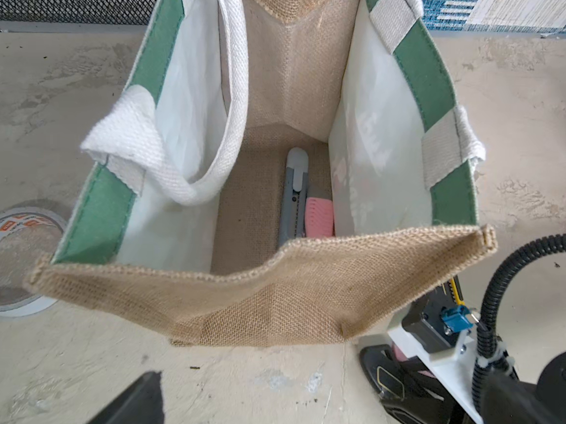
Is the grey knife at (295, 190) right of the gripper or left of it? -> left
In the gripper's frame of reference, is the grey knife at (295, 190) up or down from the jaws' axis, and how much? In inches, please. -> 3.1 down
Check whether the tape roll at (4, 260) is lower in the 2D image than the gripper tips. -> no
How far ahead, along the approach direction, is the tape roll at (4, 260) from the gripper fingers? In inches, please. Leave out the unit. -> 7.5
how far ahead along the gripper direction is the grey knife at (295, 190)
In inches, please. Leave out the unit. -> 11.5
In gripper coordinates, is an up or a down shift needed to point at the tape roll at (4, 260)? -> down
